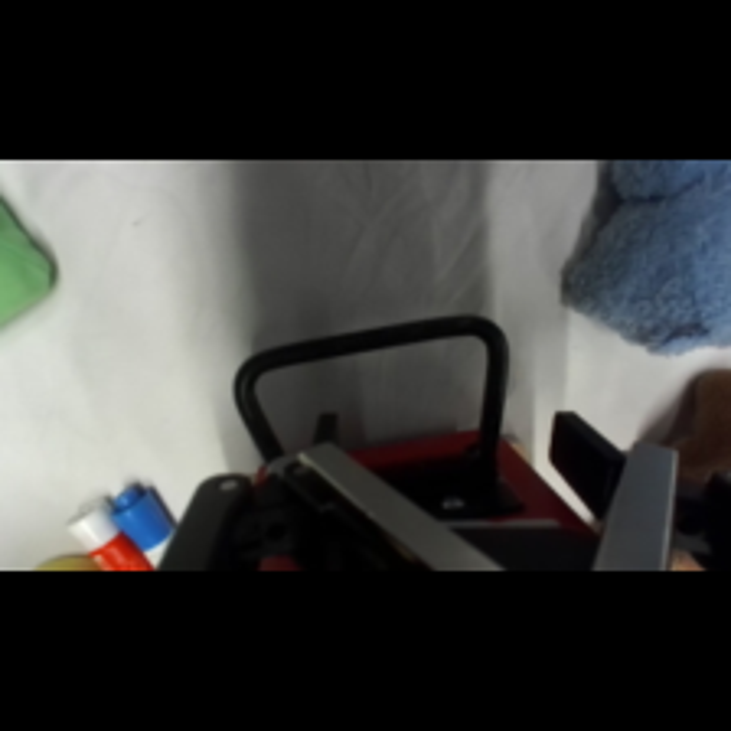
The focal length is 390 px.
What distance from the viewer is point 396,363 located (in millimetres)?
199

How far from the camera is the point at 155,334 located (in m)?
0.182

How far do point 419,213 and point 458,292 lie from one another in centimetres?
4.1

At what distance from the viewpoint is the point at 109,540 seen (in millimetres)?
195

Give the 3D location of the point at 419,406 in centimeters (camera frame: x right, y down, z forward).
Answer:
(2.7, 1.9, 20.6)

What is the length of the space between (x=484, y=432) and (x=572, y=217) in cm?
11.2

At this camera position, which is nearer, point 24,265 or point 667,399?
point 24,265

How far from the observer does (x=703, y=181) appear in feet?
0.477

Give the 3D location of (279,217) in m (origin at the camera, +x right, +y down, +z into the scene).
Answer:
(-0.039, -0.068, 0.174)

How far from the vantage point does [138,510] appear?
193mm

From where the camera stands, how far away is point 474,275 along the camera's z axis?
0.190 meters

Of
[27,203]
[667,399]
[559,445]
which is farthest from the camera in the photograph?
[667,399]

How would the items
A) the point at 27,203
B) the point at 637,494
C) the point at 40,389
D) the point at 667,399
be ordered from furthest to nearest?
the point at 667,399, the point at 40,389, the point at 27,203, the point at 637,494

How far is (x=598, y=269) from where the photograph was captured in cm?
17.3

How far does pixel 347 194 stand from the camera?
17.4 centimetres

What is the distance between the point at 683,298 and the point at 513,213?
7.7cm

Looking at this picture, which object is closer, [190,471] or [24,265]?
[24,265]

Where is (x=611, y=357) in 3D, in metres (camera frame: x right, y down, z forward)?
(0.130, -0.007, 0.210)

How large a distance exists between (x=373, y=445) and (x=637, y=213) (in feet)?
0.514

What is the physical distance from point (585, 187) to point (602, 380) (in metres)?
0.099

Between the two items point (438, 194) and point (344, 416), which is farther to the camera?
point (344, 416)

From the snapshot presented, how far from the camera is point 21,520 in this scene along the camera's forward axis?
20.0 centimetres

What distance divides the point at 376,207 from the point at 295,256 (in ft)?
0.140
